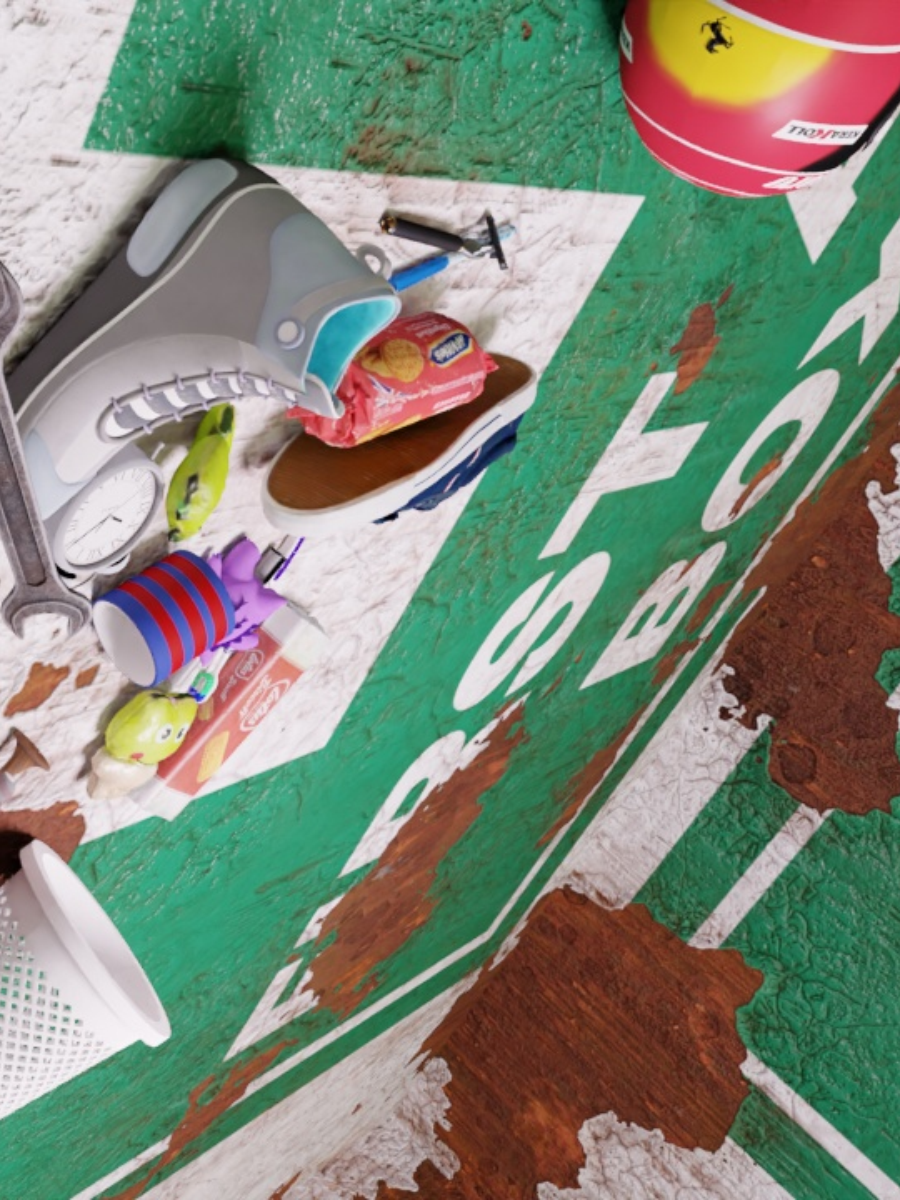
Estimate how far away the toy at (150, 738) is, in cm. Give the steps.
Edges: (186, 693), (92, 798)
Physical span ≈ 11.7 cm
Apparent span = √((186 − 92)² + (798 − 693)²) = 141 px
Focal length ≈ 1530 px
Depth = focal length × physical span / apparent span = 1530 × 11.7 / 141 = 127.0 cm
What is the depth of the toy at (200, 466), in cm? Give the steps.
Edges: (235, 409), (169, 542)
Physical span ≈ 9.9 cm
Apparent span = √((235 − 169)² + (542 − 409)²) = 148 px
Depth = focal length × physical span / apparent span = 1530 × 9.9 / 148 = 102.3 cm
